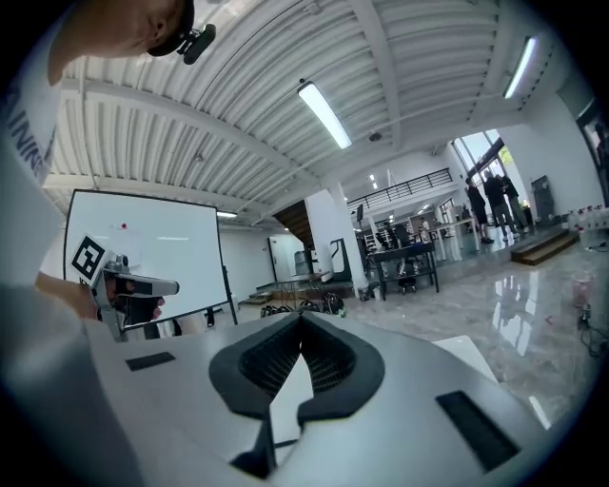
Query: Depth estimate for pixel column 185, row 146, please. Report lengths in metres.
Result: Maybe 1.48 meters.
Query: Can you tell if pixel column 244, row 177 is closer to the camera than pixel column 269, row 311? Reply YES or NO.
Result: NO
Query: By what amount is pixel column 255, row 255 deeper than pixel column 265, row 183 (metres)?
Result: By about 2.05 meters.
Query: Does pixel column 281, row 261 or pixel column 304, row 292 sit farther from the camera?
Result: Pixel column 281, row 261 is the farther one.
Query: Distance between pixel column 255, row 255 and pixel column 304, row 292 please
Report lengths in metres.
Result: approx 2.48 meters
